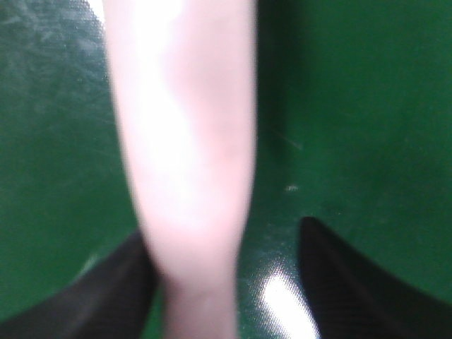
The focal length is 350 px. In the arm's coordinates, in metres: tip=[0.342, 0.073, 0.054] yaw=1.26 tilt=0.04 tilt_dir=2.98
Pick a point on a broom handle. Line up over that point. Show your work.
Broom handle: pixel (187, 156)
Spot straight below the gripper: (227, 244)
Gap right in the picture: about -0.013 m
Gap up in the picture: about 0.036 m
Picture right, in the arm's axes = (cos(yaw), sin(yaw)) = (cos(1.26), sin(1.26)) = (0.306, 0.952)
Picture up, in the arm's axes = (-sin(yaw), cos(yaw)) = (-0.952, 0.306)
Move = gap right * picture right + gap up * picture up = -0.013 * (0.306, 0.952) + 0.036 * (-0.952, 0.306) = (-0.038, -0.001) m
Goal = tip + move = (0.342, 0.073) + (-0.038, -0.001) = (0.304, 0.072) m
Distance to move = sqrt((-0.038)^2 + (-0.001)^2) = 0.038 m
Lined up to begin with (within 0.02 m)? 0.038 >= 0.02, so no
